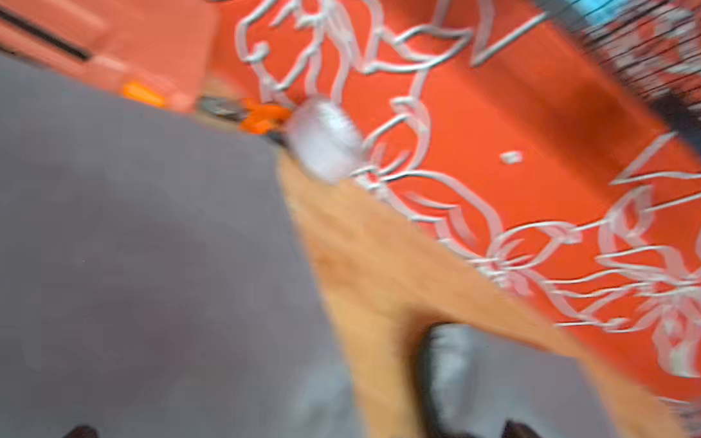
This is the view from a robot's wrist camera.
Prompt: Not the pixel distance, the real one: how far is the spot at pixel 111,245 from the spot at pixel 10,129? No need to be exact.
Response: 9 centimetres

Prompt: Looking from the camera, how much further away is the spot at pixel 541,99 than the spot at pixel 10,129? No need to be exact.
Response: 30 centimetres

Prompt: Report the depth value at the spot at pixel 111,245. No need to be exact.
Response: 24 centimetres

